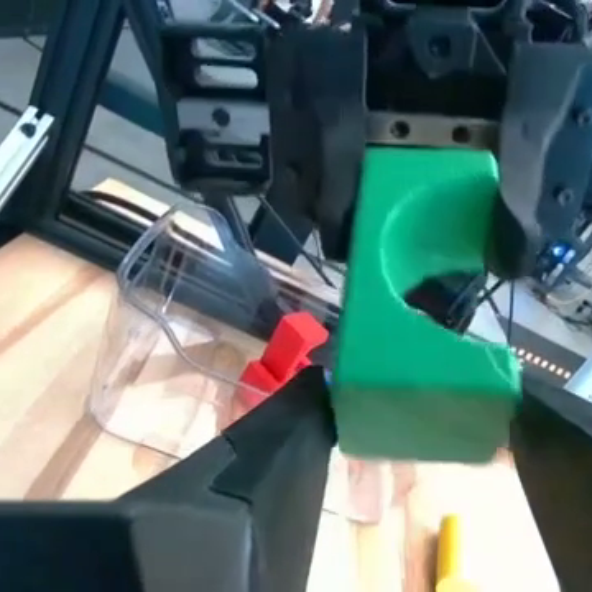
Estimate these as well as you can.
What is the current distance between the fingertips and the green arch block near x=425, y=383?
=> The green arch block near x=425, y=383 sits 1.9 centimetres from the gripper's fingertips.
